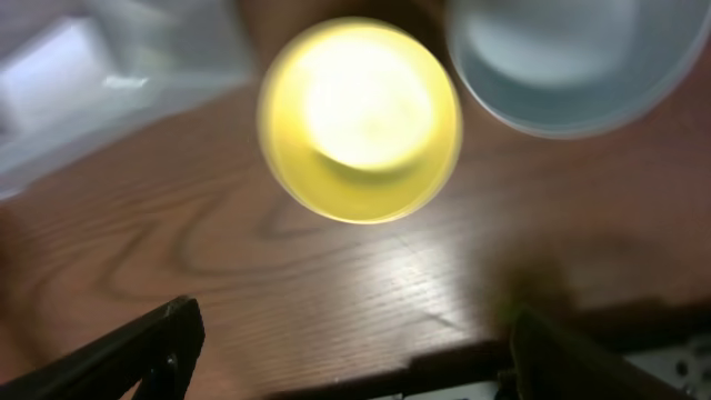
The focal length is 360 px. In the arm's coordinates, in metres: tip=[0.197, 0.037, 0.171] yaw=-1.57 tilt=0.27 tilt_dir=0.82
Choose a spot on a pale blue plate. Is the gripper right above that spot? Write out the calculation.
Pale blue plate: at (578, 60)
Where the gripper would land: (400, 192)
Error right in the picture: about 0.107 m
Error up in the picture: about 0.088 m
Picture right, in the arm's axes = (cos(yaw), sin(yaw)) = (cos(-1.57), sin(-1.57)) = (0.001, -1.000)
Picture up, in the arm's axes = (-sin(yaw), cos(yaw)) = (1.000, 0.001)
Move = error right * picture right + error up * picture up = 0.107 * (0.001, -1.000) + 0.088 * (1.000, 0.001) = (0.088, -0.107) m
Goal = tip + move = (0.197, 0.037) + (0.088, -0.107) = (0.285, -0.070) m
Length of the move = sqrt(0.088^2 + (-0.107)^2) = 0.139 m
Lined up (within 0.02 m)? 0.139 >= 0.02, so no
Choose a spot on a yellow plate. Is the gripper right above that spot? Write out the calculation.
Yellow plate: at (358, 116)
Where the gripper would land: (400, 192)
Error right in the picture: about -0.033 m
Error up in the picture: about 0.052 m
Picture right, in the arm's axes = (cos(yaw), sin(yaw)) = (cos(-1.57), sin(-1.57)) = (0.001, -1.000)
Picture up, in the arm's axes = (-sin(yaw), cos(yaw)) = (1.000, 0.001)
Move = error right * picture right + error up * picture up = -0.033 * (0.001, -1.000) + 0.052 * (1.000, 0.001) = (0.052, 0.033) m
Goal = tip + move = (0.197, 0.037) + (0.052, 0.033) = (0.249, 0.070) m
Length of the move = sqrt(0.052^2 + 0.033^2) = 0.062 m
Lined up (within 0.02 m)? 0.062 >= 0.02, so no
